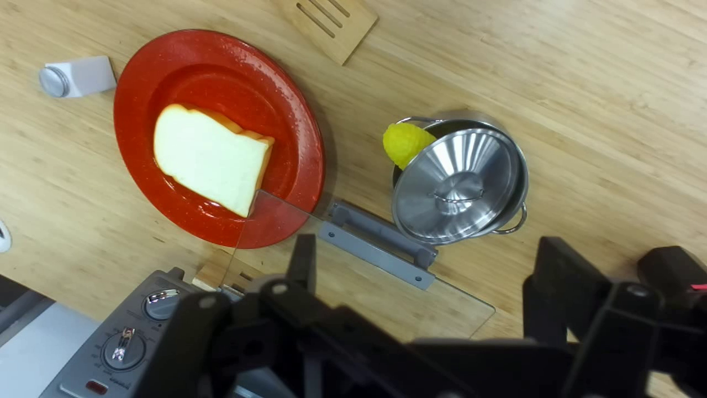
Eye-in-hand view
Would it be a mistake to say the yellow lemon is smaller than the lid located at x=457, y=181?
no
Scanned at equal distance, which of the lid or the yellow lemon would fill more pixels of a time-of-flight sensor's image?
the lid
